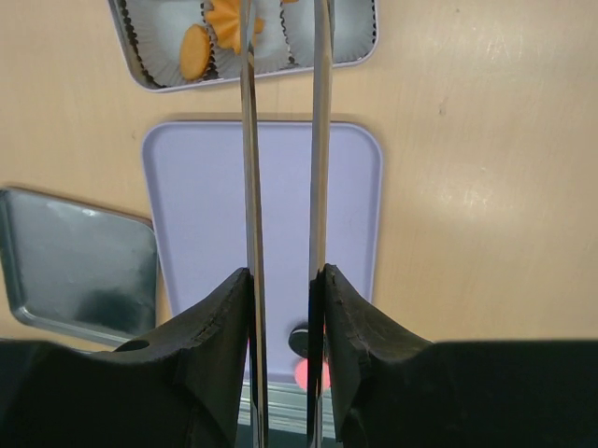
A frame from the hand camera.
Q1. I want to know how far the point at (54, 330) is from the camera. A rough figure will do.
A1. approximately 18 inches

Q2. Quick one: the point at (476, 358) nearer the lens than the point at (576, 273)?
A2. yes

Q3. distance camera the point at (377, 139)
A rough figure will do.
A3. approximately 13 inches

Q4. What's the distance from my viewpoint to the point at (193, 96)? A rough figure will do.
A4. approximately 13 inches

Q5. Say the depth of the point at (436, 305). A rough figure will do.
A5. approximately 15 inches

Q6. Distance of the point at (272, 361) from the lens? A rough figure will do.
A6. approximately 17 inches

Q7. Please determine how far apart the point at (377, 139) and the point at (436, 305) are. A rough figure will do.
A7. approximately 7 inches

